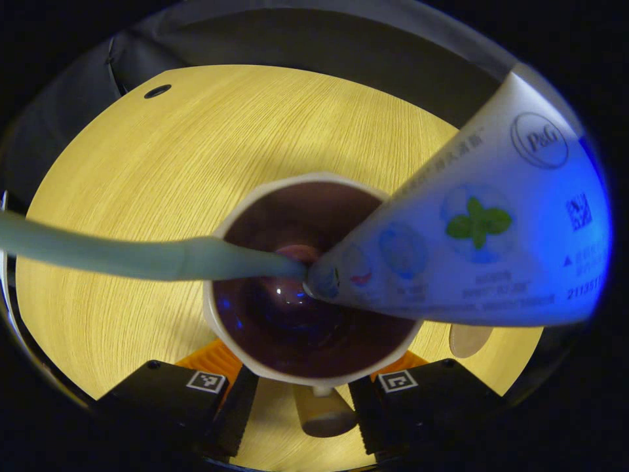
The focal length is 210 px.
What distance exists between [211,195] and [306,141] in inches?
4.51

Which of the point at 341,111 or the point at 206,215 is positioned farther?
the point at 341,111

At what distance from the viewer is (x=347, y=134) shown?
0.215 m

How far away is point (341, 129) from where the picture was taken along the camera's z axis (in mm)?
216

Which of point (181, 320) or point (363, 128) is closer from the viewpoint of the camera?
point (181, 320)

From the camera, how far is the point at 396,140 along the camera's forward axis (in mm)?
225

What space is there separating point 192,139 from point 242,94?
0.117 metres

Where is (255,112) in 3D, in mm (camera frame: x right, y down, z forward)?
(-69, -170, 205)

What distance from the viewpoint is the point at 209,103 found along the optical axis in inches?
7.96

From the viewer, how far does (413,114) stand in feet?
0.851

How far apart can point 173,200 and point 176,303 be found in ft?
0.333

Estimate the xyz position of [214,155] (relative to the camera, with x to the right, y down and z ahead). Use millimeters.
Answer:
(-98, -92, 176)

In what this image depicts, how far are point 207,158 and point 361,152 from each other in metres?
0.160

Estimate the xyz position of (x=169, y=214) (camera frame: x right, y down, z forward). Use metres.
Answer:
(-0.126, -0.022, 0.151)

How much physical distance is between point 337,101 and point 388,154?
12.3cm

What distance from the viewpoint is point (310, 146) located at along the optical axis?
199mm

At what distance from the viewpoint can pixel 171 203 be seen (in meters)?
0.154

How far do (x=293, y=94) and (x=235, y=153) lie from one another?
0.492ft

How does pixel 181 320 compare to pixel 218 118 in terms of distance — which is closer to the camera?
pixel 181 320

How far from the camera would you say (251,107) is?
20.7cm

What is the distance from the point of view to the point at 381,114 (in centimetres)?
24.2
